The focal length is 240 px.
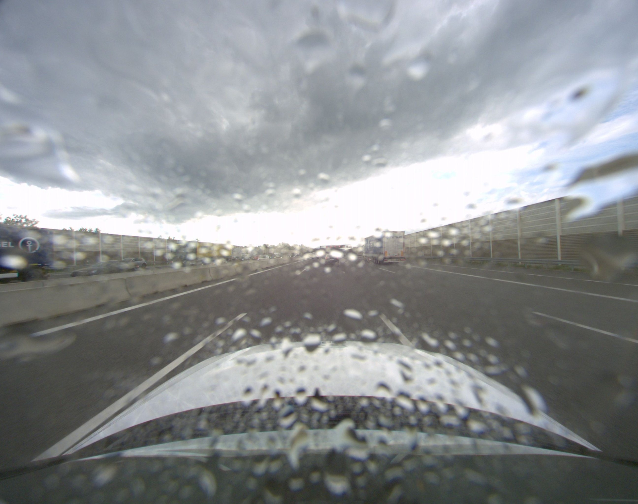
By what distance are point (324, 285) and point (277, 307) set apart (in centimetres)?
473

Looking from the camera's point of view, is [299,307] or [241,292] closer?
[299,307]

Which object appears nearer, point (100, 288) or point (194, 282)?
point (100, 288)

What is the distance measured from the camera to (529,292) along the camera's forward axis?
8.36 metres

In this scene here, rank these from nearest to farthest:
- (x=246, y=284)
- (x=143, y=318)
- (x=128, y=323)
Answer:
(x=128, y=323) → (x=143, y=318) → (x=246, y=284)

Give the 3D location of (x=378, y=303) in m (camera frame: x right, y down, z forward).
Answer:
(1.65, 1.55, 7.11)

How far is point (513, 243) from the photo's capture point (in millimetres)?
24347

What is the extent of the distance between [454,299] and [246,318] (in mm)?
6107

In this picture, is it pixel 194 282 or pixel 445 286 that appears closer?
pixel 445 286

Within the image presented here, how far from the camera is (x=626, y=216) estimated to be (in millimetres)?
15279

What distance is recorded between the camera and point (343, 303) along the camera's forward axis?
23.5 feet

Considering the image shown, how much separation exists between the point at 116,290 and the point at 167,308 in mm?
2676

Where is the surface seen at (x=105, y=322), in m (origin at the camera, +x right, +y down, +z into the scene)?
(-5.00, 1.64, 5.47)

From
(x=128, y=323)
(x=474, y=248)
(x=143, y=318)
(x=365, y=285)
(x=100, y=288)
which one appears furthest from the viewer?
(x=474, y=248)

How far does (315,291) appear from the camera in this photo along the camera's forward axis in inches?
375

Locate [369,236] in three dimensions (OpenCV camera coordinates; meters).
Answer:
(7.13, -2.22, 37.15)

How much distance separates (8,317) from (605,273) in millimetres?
25832

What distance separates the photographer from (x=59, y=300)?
6345 mm

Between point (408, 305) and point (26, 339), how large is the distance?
8300 millimetres

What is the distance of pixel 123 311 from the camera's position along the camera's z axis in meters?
6.69

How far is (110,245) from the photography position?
4146cm

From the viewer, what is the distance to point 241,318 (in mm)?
5824

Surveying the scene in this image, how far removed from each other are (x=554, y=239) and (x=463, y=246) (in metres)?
13.4
